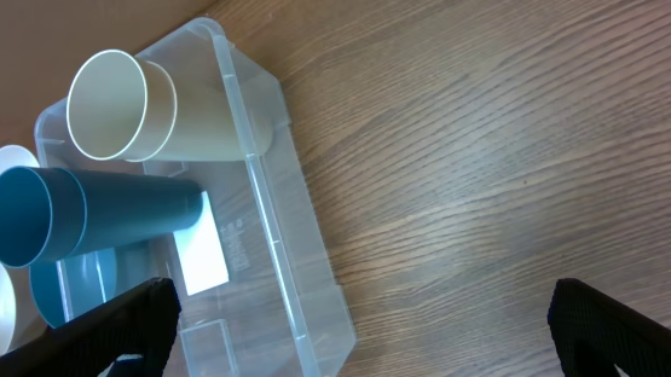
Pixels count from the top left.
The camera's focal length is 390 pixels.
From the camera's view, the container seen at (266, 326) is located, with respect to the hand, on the left.
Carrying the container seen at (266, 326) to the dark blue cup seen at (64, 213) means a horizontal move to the left in the frame.
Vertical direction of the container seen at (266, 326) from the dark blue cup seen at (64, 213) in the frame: down
